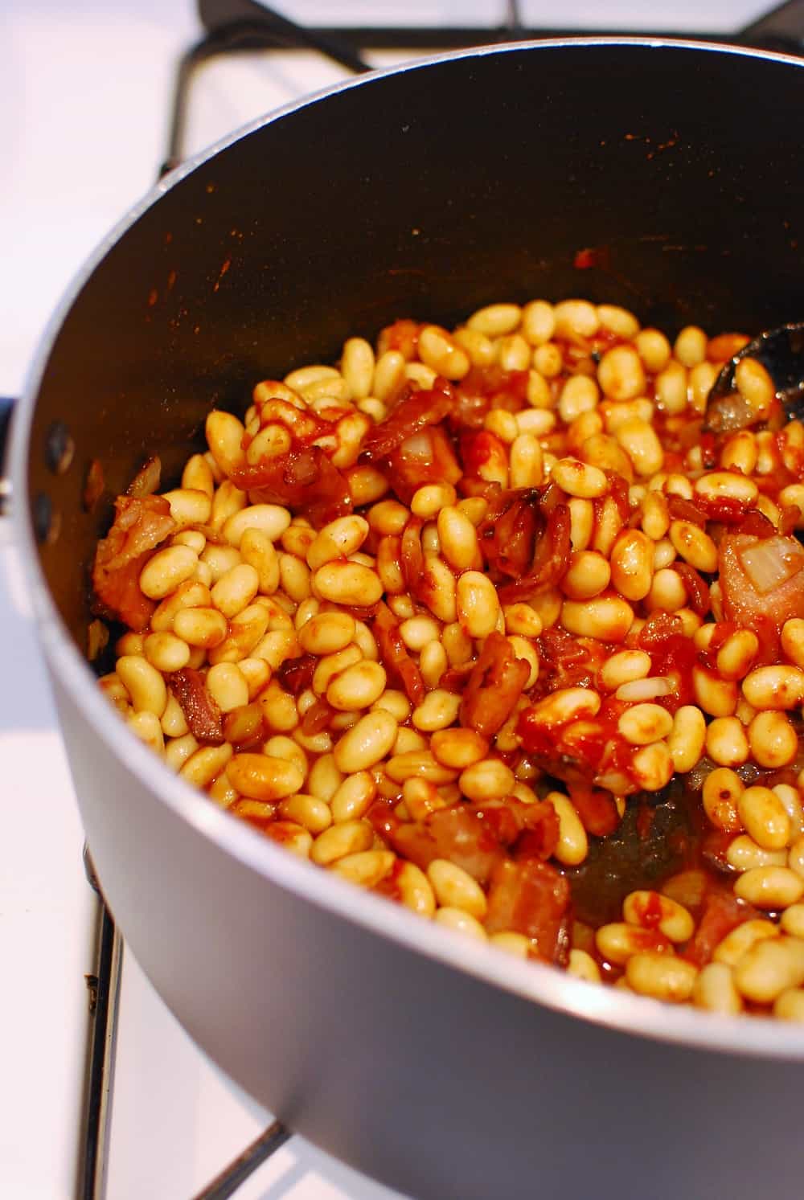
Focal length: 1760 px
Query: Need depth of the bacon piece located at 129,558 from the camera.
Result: around 372 millimetres
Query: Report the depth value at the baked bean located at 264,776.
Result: around 362 millimetres
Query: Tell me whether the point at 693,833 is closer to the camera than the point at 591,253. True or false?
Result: true
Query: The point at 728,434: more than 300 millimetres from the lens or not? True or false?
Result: true
